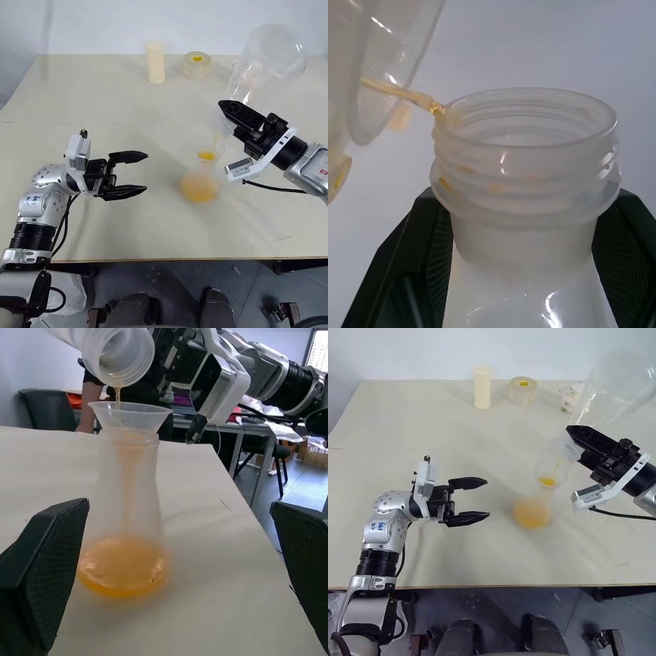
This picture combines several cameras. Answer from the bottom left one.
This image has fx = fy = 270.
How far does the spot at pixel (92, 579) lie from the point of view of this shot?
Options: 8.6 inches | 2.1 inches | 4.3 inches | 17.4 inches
8.6 inches
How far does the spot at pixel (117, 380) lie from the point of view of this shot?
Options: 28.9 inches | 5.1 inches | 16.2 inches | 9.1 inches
9.1 inches
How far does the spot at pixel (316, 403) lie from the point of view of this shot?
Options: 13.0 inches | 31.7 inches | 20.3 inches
13.0 inches
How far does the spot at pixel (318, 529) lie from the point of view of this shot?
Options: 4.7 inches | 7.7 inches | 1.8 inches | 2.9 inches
2.9 inches
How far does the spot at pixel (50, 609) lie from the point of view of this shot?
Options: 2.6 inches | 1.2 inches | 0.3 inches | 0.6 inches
2.6 inches
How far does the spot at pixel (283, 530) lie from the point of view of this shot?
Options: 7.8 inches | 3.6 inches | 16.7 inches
3.6 inches
